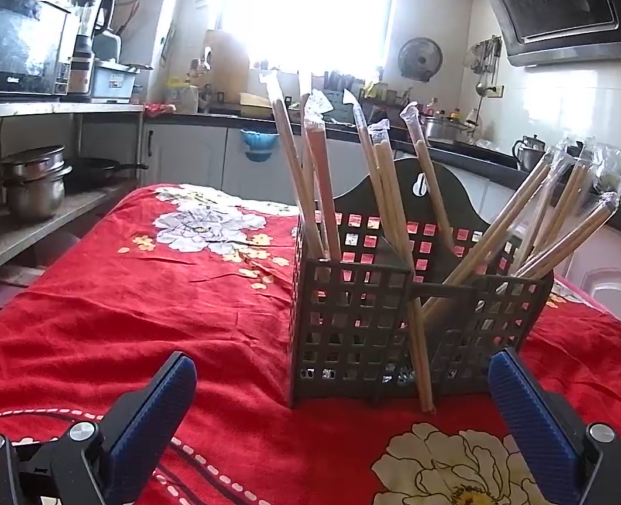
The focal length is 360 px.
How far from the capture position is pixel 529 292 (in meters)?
0.21

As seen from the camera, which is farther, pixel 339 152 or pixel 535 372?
pixel 339 152

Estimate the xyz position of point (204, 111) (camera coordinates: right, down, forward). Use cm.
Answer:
(-61.8, -81.0, 190.8)

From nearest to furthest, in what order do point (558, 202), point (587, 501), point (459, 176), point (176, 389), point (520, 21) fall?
point (587, 501), point (176, 389), point (558, 202), point (459, 176), point (520, 21)

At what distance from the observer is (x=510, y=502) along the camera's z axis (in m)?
0.15

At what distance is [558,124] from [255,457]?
167.2cm

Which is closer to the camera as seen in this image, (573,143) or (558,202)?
(558,202)

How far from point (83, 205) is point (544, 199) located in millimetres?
1300

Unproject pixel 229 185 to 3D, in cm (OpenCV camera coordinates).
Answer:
(-38.8, -32.0, 168.0)

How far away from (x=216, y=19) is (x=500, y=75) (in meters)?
1.76

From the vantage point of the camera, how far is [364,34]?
2053 mm

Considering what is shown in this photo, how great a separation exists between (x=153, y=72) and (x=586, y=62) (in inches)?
84.18

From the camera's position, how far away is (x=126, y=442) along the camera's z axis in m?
0.07

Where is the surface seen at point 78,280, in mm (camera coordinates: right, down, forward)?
(-239, 27, 314)

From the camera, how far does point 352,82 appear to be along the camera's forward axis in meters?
2.07

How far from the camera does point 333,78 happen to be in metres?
2.06

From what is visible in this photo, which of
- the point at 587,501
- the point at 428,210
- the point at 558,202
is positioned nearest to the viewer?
the point at 587,501

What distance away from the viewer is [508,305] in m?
0.22

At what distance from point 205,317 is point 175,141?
4.997ft

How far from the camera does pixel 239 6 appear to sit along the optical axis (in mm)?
1930

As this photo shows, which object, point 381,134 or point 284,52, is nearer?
point 381,134

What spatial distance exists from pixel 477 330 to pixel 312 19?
7.782 feet

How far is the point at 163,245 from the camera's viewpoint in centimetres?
44.1
